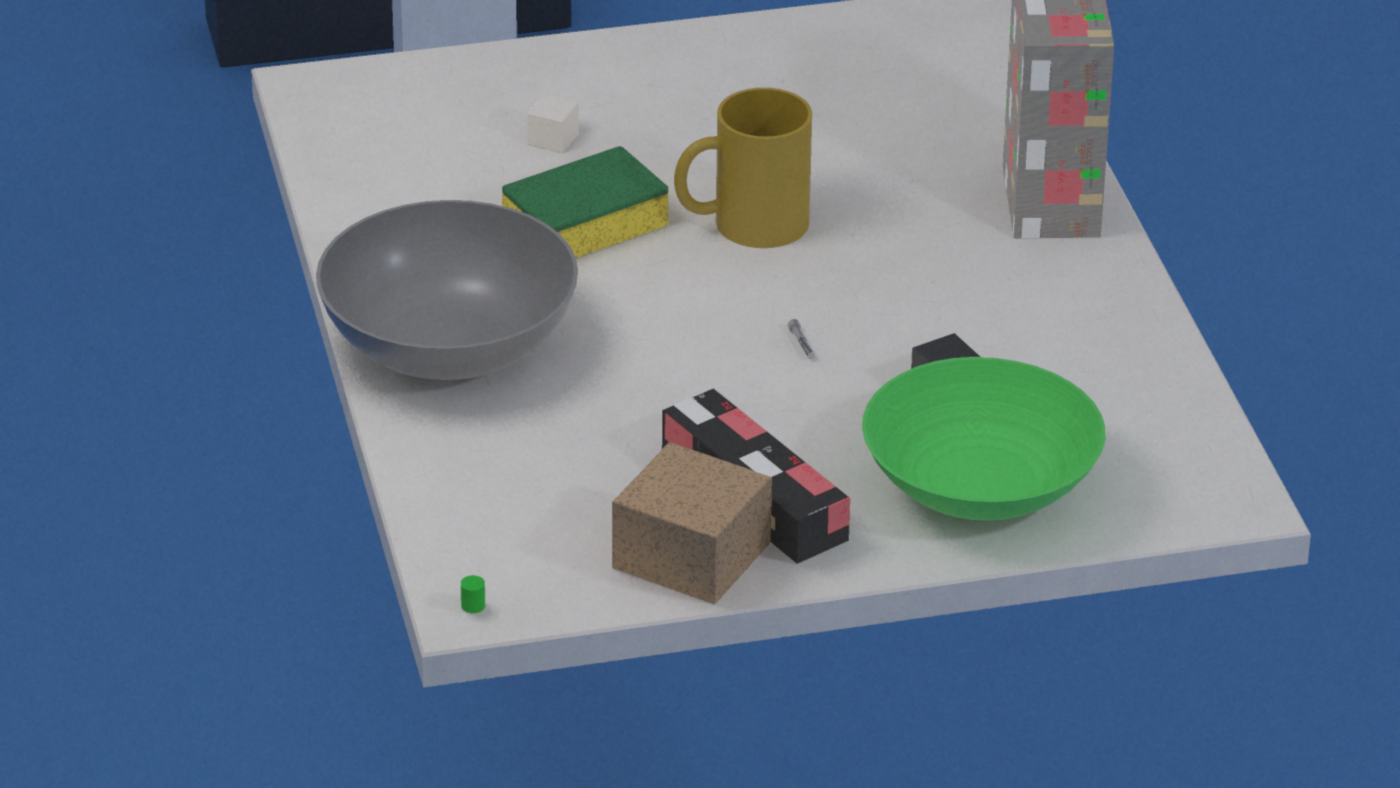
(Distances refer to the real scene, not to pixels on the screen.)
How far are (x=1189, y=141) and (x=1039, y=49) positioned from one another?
1507mm

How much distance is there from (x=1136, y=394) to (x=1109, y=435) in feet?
0.182

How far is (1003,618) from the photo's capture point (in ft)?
14.295

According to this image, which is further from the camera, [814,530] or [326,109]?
[326,109]

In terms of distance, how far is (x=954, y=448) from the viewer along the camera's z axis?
11.157ft

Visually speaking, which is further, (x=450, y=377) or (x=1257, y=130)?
(x=1257, y=130)

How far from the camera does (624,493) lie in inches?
128.51

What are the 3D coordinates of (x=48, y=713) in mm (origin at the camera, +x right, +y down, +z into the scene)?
(-581, 285, 4236)

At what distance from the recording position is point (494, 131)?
3741mm

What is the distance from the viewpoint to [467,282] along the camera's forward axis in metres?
3.549

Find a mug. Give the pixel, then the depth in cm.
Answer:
(757, 168), 357.0 cm

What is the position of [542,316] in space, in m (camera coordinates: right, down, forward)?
(-0.116, -0.057, 3.502)

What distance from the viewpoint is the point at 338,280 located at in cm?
350.3

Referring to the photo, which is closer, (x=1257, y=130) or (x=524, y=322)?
(x=524, y=322)

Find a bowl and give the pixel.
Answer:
(983, 436)

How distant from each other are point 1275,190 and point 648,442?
1.669m

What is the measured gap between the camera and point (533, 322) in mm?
3506

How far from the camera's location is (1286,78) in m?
5.112

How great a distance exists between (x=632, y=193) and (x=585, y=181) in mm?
39
